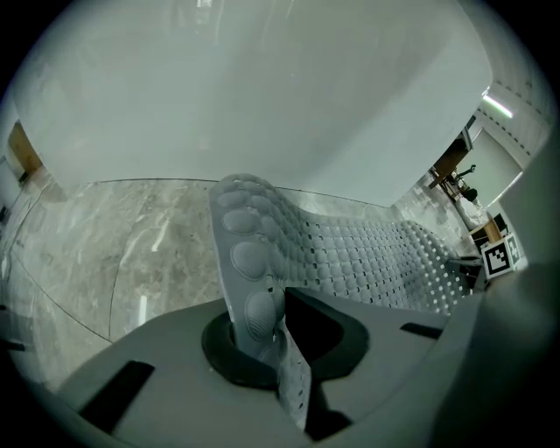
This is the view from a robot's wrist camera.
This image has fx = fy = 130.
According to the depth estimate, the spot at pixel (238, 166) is 25.3 cm from the camera.
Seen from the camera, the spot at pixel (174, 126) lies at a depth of 15.8 cm.
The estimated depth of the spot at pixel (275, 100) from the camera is 15.3 cm.
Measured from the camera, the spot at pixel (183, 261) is 17.3 cm away.
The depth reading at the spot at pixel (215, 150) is 21.4 cm.
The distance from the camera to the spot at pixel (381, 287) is 22.4 cm.
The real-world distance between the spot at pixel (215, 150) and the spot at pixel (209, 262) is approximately 20.1 cm.
